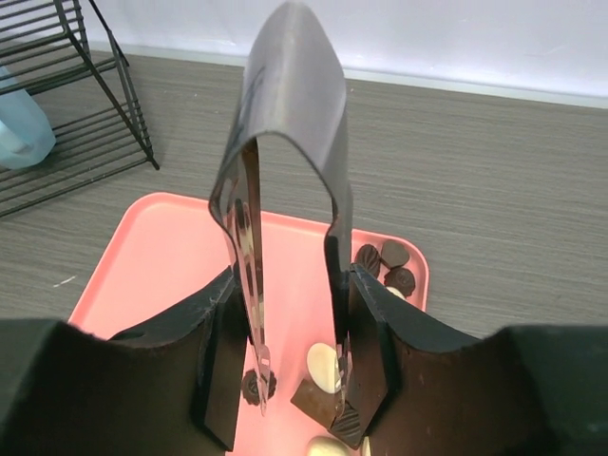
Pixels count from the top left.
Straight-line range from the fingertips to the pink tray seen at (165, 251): 25.9 centimeters.
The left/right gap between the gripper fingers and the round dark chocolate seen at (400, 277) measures 8.7 centimeters right.
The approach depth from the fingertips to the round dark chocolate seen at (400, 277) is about 9.6 centimeters.
